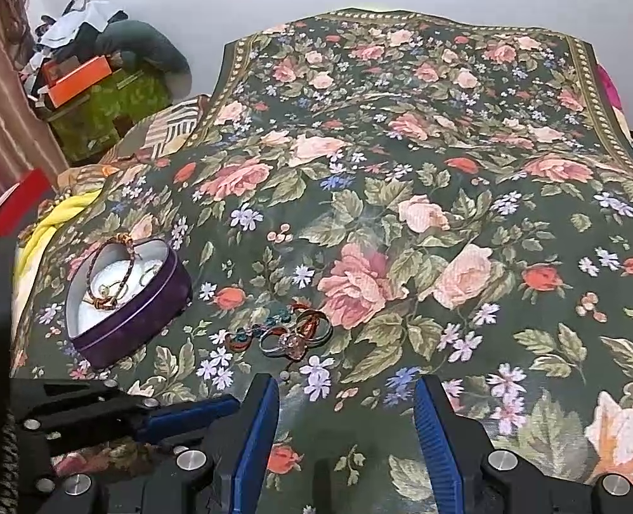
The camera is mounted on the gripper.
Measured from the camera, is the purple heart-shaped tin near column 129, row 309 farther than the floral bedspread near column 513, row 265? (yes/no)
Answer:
yes
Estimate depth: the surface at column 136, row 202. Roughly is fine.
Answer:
The depth is 16 inches.
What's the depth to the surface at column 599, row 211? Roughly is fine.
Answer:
Approximately 7 inches.
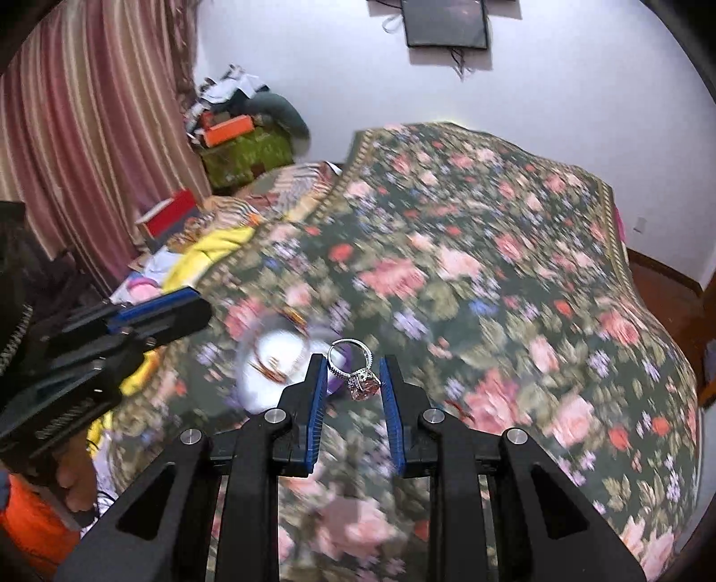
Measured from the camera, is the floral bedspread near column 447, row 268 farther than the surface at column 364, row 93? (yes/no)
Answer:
no
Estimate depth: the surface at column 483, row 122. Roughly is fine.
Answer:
The depth is 42 inches.
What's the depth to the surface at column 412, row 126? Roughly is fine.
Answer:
Approximately 25 inches.
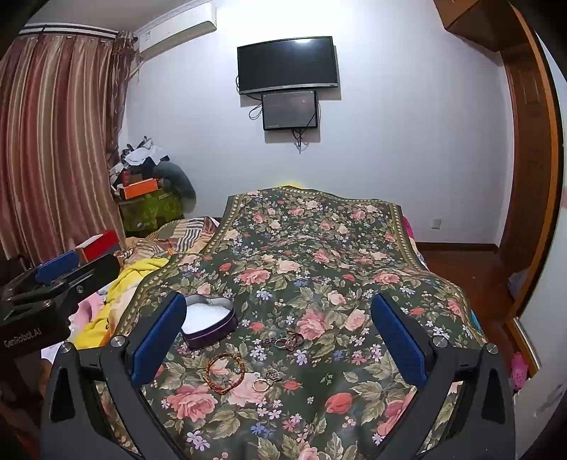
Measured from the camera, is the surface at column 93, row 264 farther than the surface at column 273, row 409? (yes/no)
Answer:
no
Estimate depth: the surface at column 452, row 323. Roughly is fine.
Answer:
The depth is 8 inches.
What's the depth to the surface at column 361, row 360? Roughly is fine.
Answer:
Approximately 8 inches.
